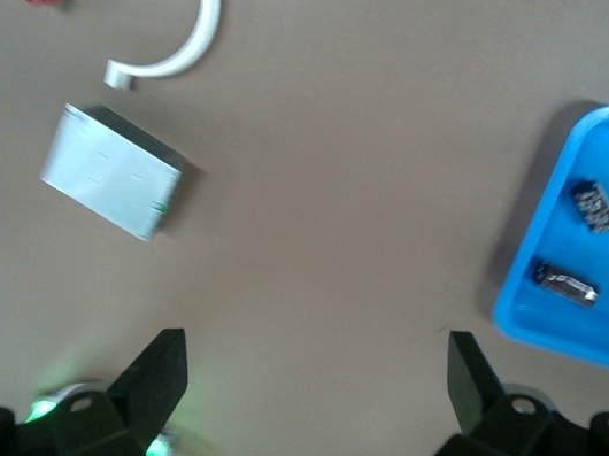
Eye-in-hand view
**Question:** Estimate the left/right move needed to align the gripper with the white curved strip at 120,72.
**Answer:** Left by 8.7 in.

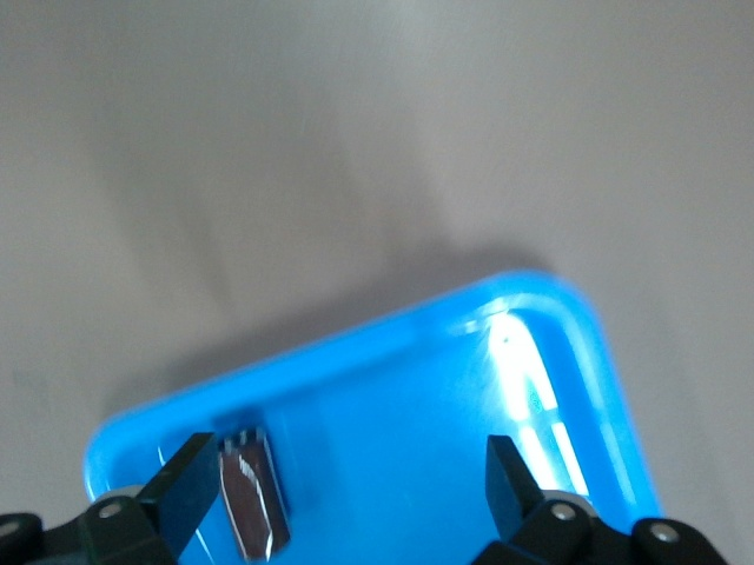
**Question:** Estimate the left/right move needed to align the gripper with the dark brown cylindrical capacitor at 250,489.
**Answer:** Left by 2.1 in.

